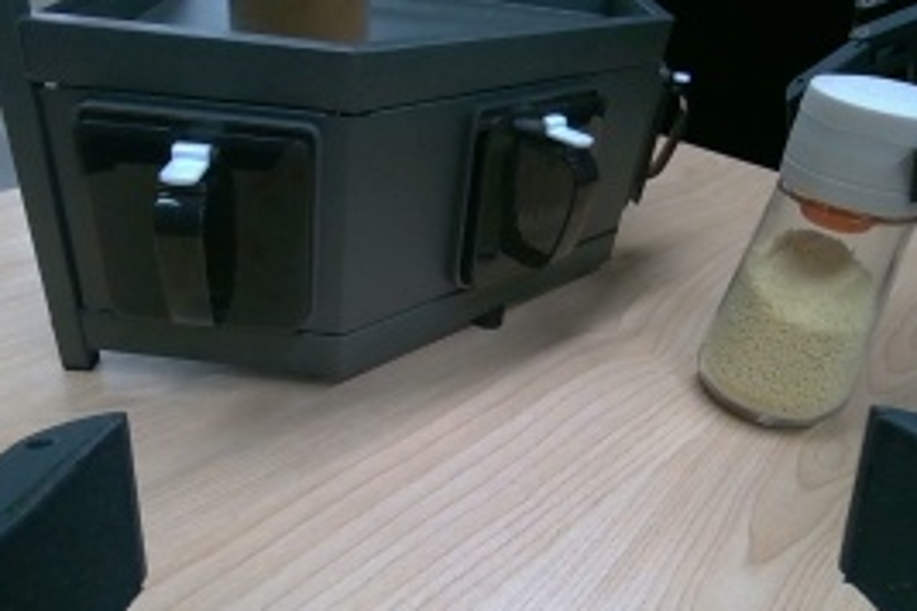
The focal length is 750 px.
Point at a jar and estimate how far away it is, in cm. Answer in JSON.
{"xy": [784, 348], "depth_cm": 29.9}
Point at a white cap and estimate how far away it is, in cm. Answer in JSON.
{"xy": [870, 118], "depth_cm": 25.1}
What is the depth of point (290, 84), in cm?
24.2
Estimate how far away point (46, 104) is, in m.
0.244
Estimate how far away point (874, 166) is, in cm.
25.7
